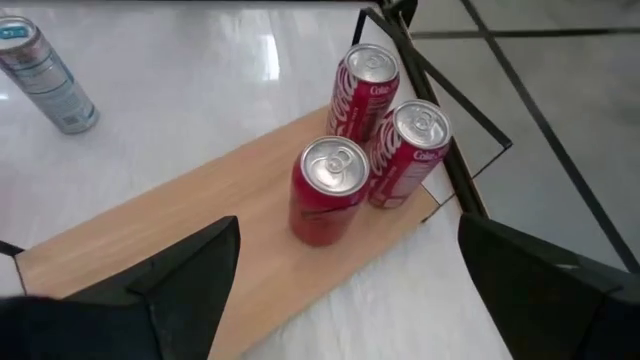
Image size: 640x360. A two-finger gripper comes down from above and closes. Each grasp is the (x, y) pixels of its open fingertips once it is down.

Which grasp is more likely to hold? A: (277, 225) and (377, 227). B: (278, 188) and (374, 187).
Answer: B

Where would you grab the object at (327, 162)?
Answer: [[281, 170], [375, 202]]

